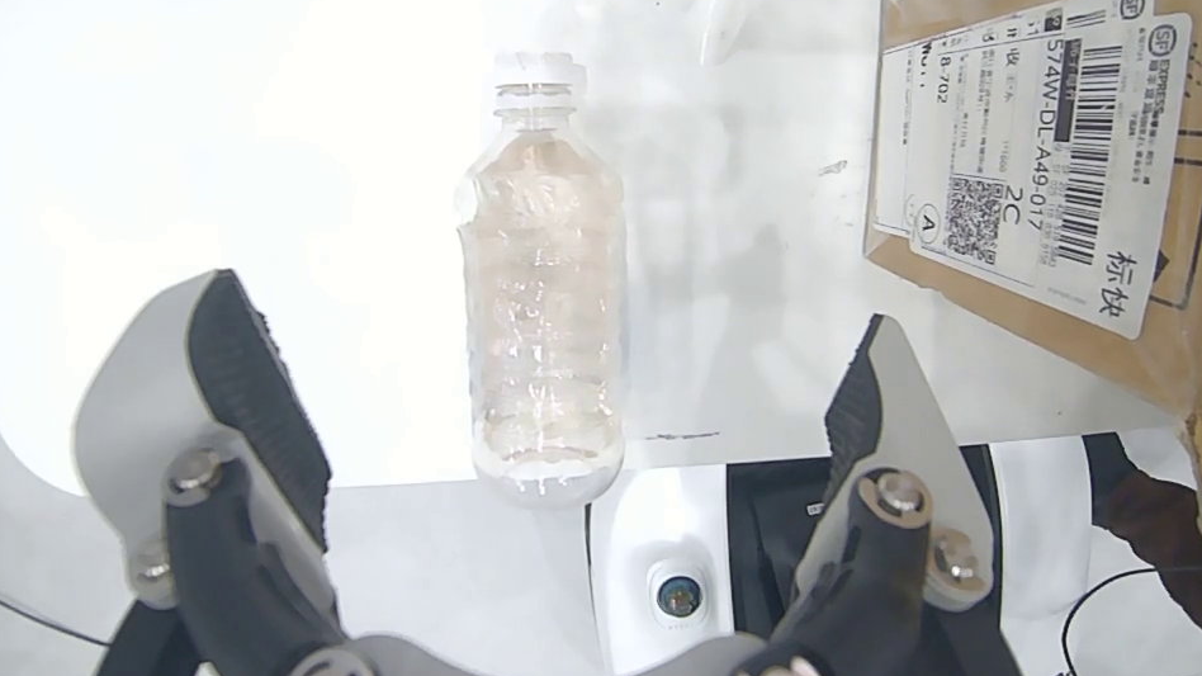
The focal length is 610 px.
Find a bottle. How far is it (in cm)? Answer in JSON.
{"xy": [540, 236], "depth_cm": 24.3}
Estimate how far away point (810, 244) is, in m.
0.284
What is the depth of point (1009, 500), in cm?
65.3
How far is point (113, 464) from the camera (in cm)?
8.6
